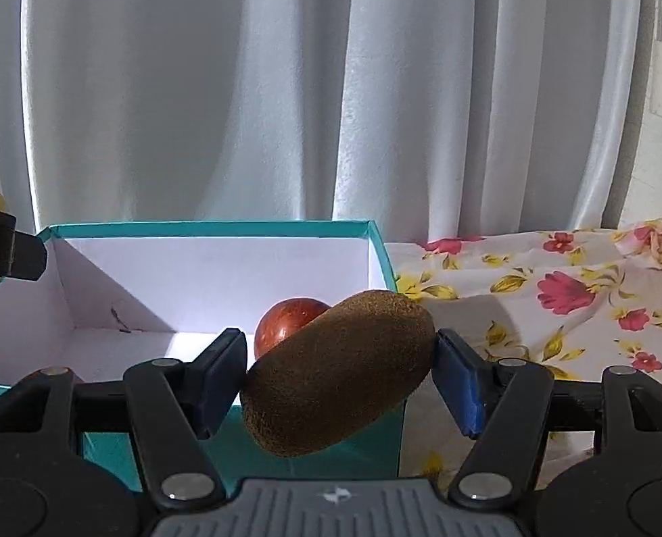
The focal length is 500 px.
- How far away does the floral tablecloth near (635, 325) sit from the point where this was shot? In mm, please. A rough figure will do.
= 429
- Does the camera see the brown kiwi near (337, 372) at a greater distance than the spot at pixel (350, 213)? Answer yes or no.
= no
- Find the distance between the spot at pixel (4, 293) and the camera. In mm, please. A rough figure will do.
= 329
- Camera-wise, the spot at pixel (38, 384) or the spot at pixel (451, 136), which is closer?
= spot at pixel (38, 384)
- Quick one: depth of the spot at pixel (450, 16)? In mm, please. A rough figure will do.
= 463
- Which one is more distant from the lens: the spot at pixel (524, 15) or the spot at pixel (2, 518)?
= spot at pixel (524, 15)
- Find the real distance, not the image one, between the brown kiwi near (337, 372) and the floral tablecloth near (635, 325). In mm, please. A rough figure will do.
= 427
